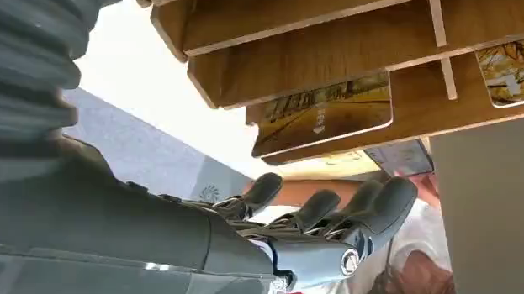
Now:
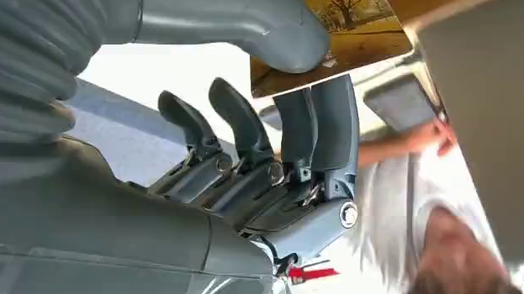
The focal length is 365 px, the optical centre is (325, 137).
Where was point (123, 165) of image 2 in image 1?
[122, 149]
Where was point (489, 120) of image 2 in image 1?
[476, 206]
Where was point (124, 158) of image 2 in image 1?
[124, 143]
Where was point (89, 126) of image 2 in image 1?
[95, 107]
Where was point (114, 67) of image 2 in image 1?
[123, 86]
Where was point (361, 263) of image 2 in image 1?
out of view
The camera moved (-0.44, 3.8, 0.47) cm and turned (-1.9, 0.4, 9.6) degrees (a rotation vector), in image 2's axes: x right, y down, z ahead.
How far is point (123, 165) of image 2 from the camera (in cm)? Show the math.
Same point in image 1: (122, 149)
Lens distortion: small
With the camera's turn undone = (122, 149) rotated by (1.9, -0.4, -9.6) degrees = (123, 171)
Shift in y = 171 - 165 = 6 px, too small to triangulate
Depth ~ 220.4 cm
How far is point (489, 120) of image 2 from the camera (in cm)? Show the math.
Same point in image 1: (476, 206)
Lens distortion: small
With the camera's turn undone = (476, 206) rotated by (1.9, -0.4, -9.6) degrees = (481, 168)
Shift in y = 168 - 120 = 48 px
Pixels from centre = 168 - 137 = 31 px
Depth = (focal length * move down - pixels from centre * move ahead) / shift = (365 * 3.8 - 31 * 0.47) / 48 = (1387 - 14.57) / 48 = 1372.43 / 48 = 28.6 cm
